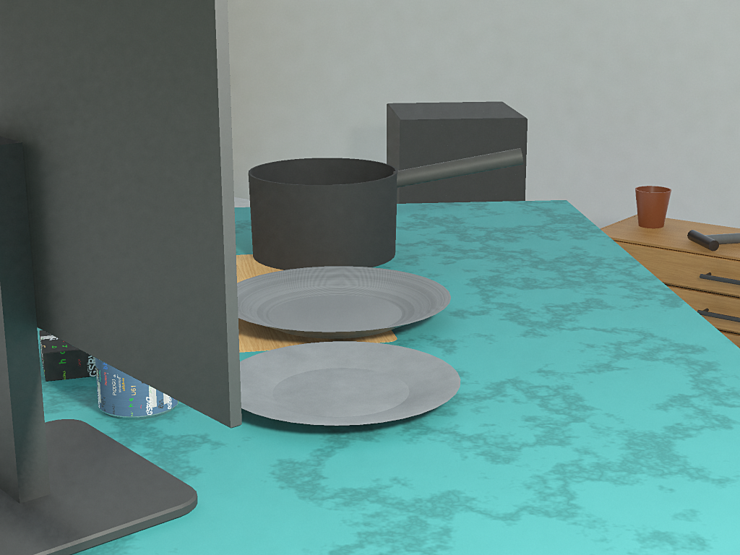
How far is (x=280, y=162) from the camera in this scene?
1.715 metres

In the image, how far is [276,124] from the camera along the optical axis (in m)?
5.447

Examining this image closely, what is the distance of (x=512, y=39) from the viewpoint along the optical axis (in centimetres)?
461.1

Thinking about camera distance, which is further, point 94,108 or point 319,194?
point 319,194

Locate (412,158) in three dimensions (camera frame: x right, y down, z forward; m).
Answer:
(0.123, -0.341, 3.525)

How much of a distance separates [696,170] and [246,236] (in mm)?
2835

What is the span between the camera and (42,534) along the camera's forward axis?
873 millimetres

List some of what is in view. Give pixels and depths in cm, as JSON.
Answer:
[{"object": "pot", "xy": [340, 209], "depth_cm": 156.1}]

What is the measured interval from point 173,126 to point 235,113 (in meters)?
4.954

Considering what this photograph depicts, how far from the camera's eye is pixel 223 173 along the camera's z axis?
0.678m

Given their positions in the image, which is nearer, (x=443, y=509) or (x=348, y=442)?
(x=443, y=509)

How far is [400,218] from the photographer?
188.3cm

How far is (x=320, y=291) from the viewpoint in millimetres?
1475

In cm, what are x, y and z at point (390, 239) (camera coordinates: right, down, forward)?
(2.7, -5.0, 163.0)

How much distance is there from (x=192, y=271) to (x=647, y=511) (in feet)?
1.366

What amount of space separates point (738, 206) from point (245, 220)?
2743 millimetres

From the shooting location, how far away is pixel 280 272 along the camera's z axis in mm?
1492

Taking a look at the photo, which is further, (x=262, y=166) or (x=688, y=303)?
(x=688, y=303)
